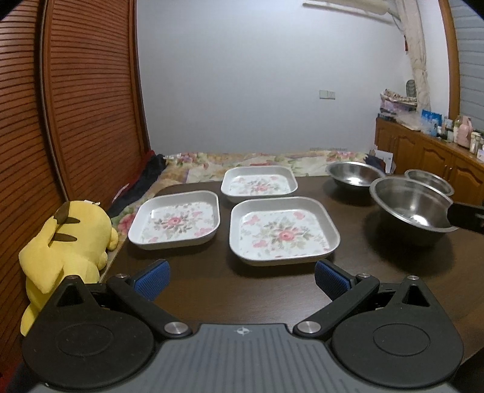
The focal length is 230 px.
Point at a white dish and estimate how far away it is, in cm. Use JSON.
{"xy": [293, 229], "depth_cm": 31.7}
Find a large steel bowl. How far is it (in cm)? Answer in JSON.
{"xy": [353, 176], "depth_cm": 44.2}
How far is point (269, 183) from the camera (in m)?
0.463
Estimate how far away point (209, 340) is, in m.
0.054
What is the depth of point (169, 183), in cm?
107.7
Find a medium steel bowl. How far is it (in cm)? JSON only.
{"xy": [422, 176], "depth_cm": 39.0}
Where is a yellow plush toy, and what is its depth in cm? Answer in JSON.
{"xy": [73, 240], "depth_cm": 49.1}
